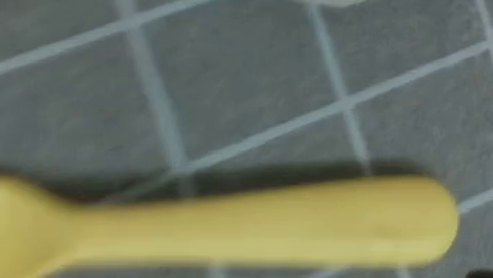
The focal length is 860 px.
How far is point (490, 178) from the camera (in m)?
0.259
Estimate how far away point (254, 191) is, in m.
0.238
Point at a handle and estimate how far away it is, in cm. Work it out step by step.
Pixel: (369, 221)
Edge pixels: (265, 193), (265, 265)
Span in the image = 265 - 193 = 72 px
True span ≈ 1.9 cm
Distance = focal length × true span / span in the image = 860 × 1.9 / 72 = 22.7 cm
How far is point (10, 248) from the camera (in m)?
0.210
